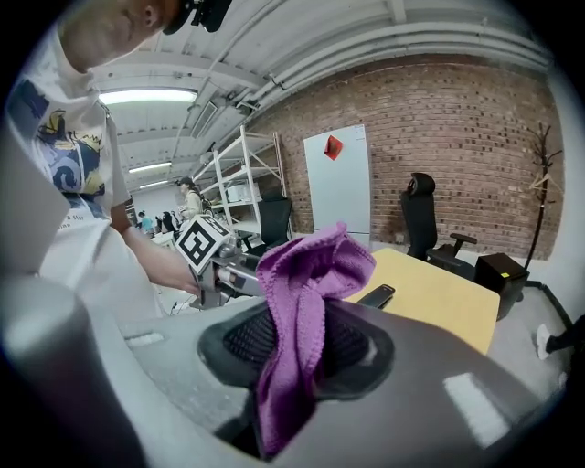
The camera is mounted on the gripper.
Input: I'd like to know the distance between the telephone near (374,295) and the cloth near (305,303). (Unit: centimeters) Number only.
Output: 33.8
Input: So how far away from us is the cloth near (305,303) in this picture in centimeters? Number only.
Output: 9.5
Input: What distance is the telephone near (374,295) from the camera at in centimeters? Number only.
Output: 33.3
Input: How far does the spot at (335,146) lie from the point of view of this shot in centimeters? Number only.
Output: 92.4
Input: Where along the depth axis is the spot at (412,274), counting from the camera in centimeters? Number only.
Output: 45.1
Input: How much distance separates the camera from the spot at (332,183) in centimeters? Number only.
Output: 104.6
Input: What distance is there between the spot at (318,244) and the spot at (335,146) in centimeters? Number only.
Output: 108.3
